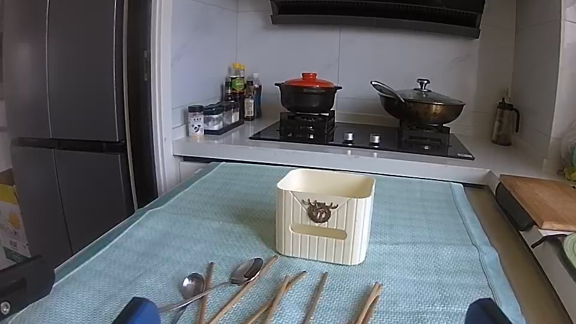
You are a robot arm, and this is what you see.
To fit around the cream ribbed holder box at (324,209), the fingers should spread 159 mm.
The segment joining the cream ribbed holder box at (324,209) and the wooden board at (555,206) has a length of 527 mm.
